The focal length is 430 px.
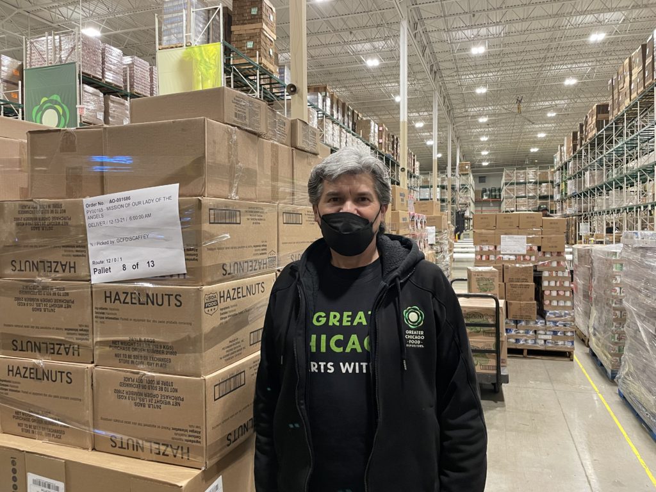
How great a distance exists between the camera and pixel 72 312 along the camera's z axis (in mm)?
1691

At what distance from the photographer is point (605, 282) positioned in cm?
536

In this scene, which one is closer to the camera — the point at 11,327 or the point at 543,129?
the point at 11,327

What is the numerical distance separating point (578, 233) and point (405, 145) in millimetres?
8928

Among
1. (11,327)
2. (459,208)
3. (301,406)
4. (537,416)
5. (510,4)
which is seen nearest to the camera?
(301,406)

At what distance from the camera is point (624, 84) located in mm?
8359

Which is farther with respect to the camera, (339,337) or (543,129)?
(543,129)

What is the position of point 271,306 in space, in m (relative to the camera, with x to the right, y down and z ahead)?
(-0.20, 0.21, 1.50)

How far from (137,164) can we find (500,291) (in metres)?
6.12

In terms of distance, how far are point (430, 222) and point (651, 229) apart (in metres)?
4.70

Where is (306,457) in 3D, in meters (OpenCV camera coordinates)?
(-0.07, 0.66, 1.33)

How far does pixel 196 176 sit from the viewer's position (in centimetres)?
156

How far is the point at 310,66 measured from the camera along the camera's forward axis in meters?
15.2

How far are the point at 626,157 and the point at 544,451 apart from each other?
8613 mm

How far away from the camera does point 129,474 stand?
4.95 ft

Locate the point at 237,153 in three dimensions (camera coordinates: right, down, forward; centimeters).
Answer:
(-37, -38, 173)

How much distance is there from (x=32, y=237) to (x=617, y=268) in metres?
5.57

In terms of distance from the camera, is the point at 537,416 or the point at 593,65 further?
the point at 593,65

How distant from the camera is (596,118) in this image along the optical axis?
36.2ft

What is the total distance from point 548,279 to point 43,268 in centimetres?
650

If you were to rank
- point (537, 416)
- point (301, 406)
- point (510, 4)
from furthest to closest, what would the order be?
point (510, 4), point (537, 416), point (301, 406)

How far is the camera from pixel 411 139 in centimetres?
2625

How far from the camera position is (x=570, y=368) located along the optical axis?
586cm
